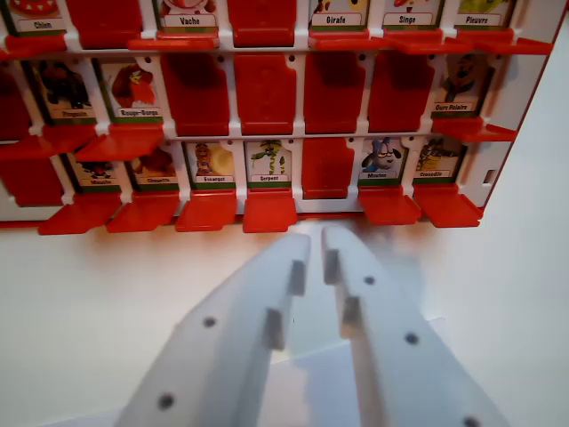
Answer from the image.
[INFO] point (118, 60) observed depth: 13.7 centimeters
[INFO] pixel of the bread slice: no bread slice visible
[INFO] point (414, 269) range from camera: 18.7 centimeters
